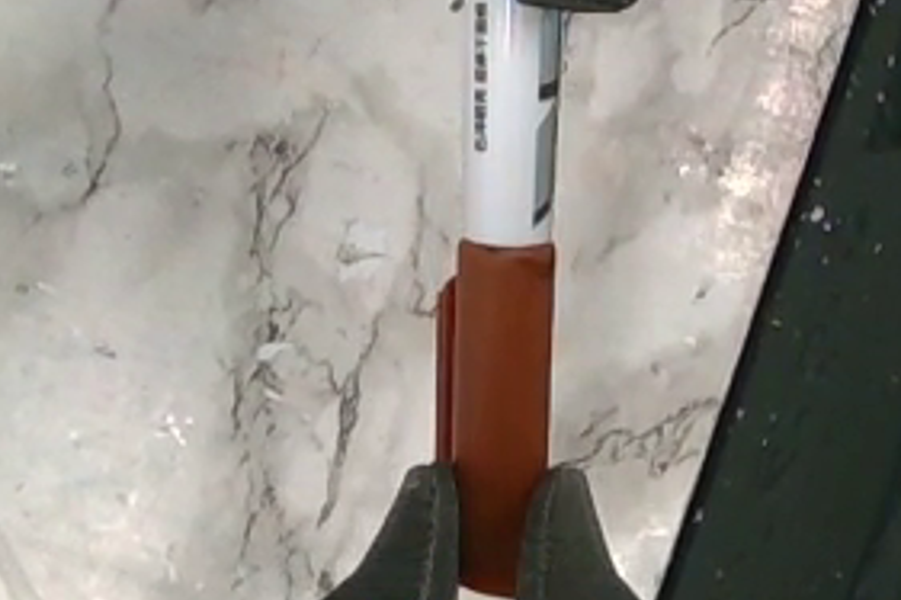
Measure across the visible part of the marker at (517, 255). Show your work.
Actual span ≈ 1.0 cm
Endpoints: (461, 254), (554, 257)
Apparent span = sqrt((554 - 461)^2 + (257 - 254)^2) = 93 px
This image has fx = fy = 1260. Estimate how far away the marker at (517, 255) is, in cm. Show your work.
Depth = focal length * actual span / apparent span = 1260 * 1.0 / 93 = 13.5 cm
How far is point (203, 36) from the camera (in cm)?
27.5
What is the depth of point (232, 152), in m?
0.275
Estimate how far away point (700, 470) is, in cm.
28.5
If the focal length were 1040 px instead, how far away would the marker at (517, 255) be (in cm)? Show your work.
Depth = focal length * actual span / apparent span = 1040 * 1.0 / 93 = 11.2 cm
